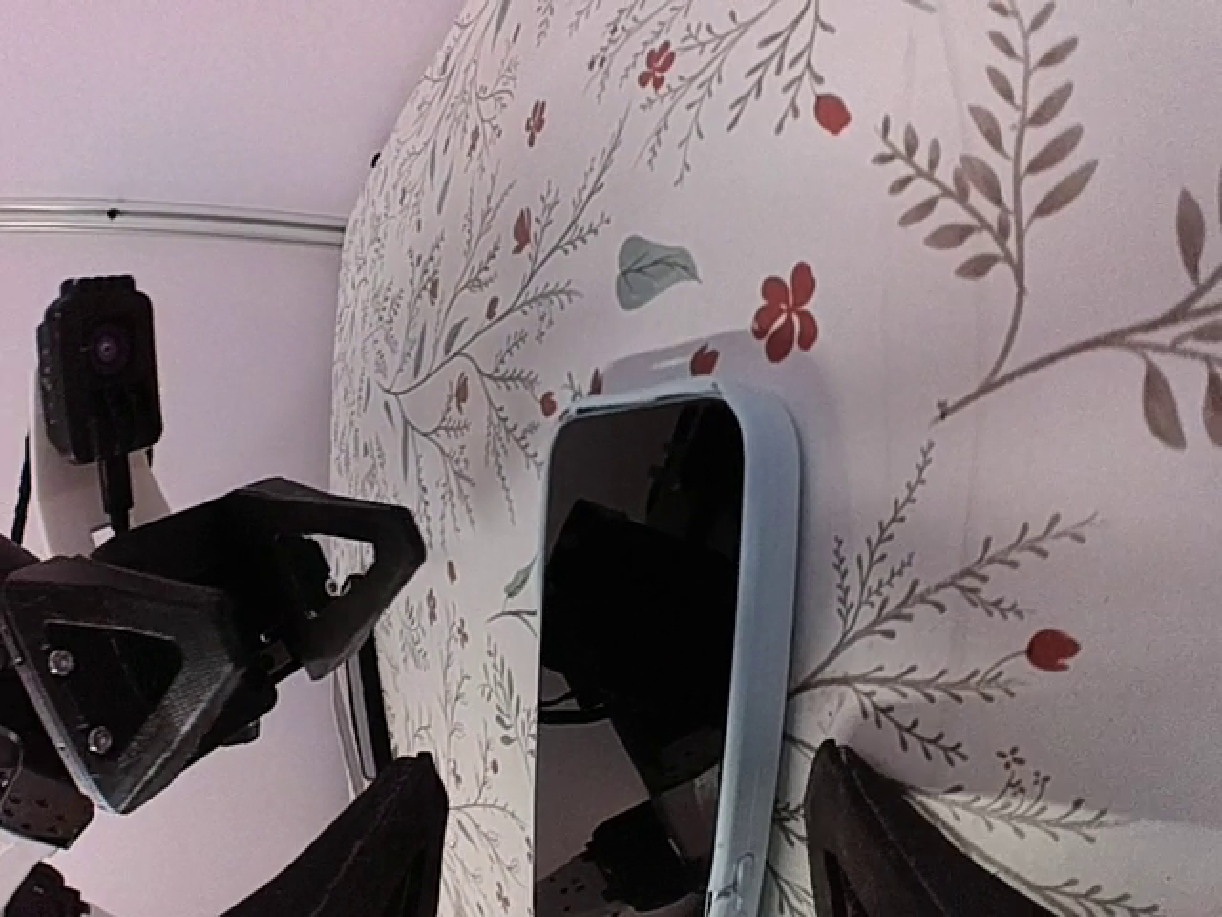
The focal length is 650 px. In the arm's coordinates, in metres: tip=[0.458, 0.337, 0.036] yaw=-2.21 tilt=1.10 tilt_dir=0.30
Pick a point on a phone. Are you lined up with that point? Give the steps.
Phone: at (673, 478)
Spot straight below the gripper: (706, 765)
Gap right in the image: about -0.008 m
Gap up in the image: about 0.050 m
Image right, in the arm's axes = (cos(yaw), sin(yaw)) = (cos(-2.21), sin(-2.21)) = (-0.597, -0.803)
Image up, in the arm's axes = (-sin(yaw), cos(yaw)) = (0.803, -0.597)
Move = gap right * image right + gap up * image up = -0.008 * (-0.597, -0.803) + 0.050 * (0.803, -0.597) = (0.045, -0.023) m
Target = tip + move = (0.458, 0.337) + (0.045, -0.023) = (0.503, 0.314) m
Distance to move = sqrt(0.045^2 + (-0.023)^2) = 0.051 m
Lined up (within 0.02 m)? 0.051 >= 0.02, so no
